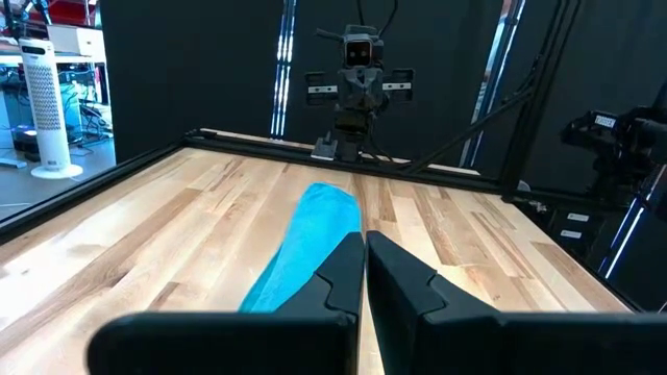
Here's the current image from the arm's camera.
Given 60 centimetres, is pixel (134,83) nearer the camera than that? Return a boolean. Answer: false
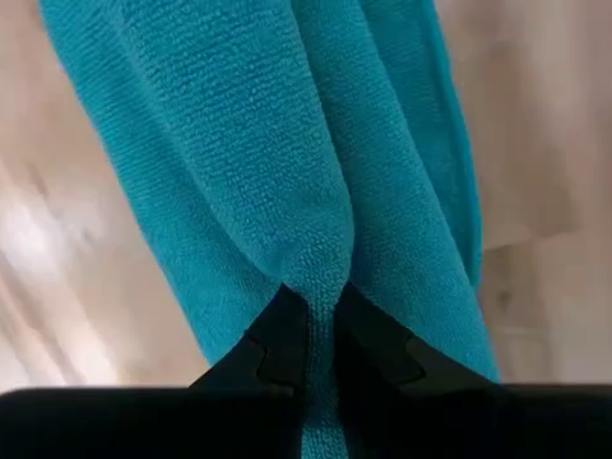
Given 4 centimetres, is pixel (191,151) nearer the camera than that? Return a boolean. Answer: false
